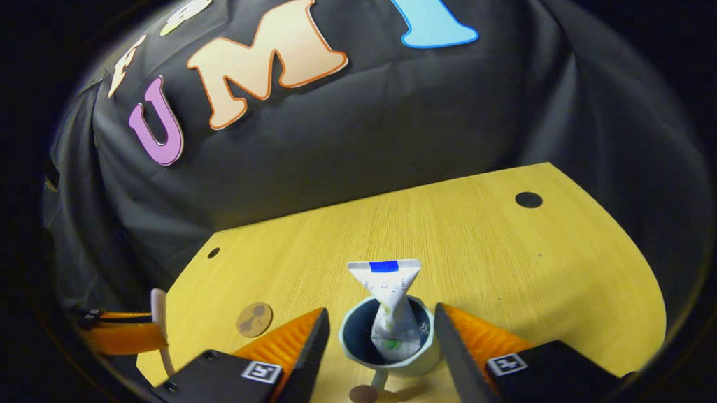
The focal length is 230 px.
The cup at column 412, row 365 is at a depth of 4.7 in.
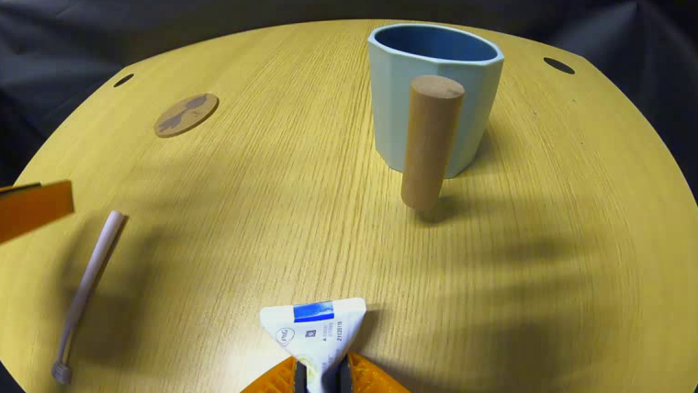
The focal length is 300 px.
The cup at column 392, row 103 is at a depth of 6.4 in.
